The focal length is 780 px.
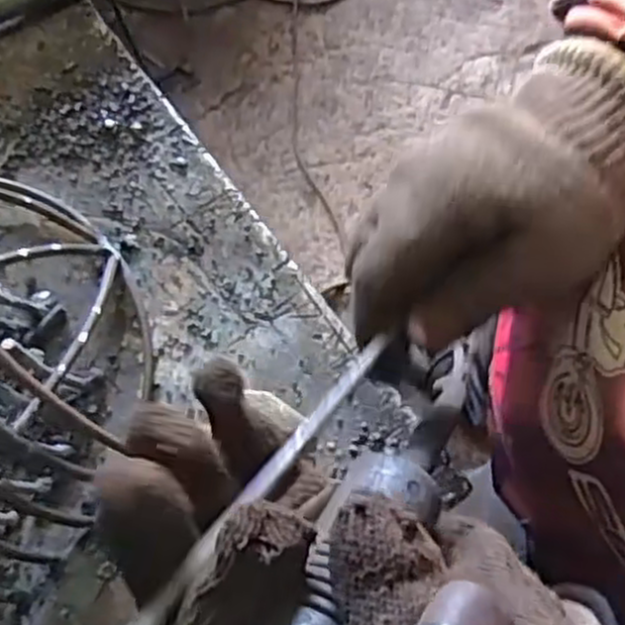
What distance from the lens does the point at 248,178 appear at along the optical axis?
136.2 centimetres

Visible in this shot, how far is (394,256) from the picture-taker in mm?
289

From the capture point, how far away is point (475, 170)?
0.285 metres

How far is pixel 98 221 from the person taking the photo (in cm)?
41.1

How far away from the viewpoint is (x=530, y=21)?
1.449 meters

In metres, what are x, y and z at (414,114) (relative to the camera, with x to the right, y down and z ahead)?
(0.178, -0.355, 1.400)

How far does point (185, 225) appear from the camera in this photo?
40.8 cm

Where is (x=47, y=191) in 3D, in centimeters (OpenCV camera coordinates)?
(-14.5, -6.6, 41.6)

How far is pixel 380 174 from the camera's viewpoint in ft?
4.514

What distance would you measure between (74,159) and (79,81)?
47 millimetres

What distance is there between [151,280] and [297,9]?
3.812 ft

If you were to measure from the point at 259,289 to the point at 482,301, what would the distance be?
13.7cm

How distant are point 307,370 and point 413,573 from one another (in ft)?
0.642

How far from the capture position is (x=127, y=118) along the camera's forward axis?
422 millimetres

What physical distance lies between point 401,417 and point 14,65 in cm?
29.1

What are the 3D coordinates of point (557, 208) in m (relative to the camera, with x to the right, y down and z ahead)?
(0.086, -0.038, 0.284)

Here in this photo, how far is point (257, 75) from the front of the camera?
4.643 ft

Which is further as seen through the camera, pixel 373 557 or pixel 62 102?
pixel 62 102

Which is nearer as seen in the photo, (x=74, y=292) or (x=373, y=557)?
(x=373, y=557)

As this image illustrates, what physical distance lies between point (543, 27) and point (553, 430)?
1296 mm
